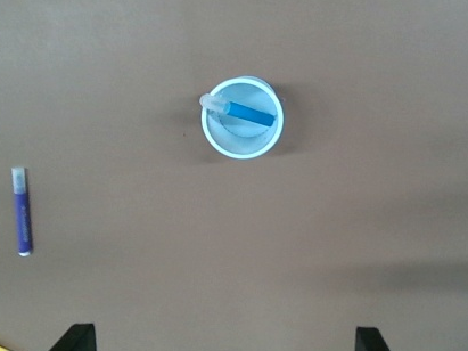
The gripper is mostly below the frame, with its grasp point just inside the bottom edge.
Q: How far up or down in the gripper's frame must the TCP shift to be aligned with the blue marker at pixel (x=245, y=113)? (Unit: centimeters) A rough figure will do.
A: up 9
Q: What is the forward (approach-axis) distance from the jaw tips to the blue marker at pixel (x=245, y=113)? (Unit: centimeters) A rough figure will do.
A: 37
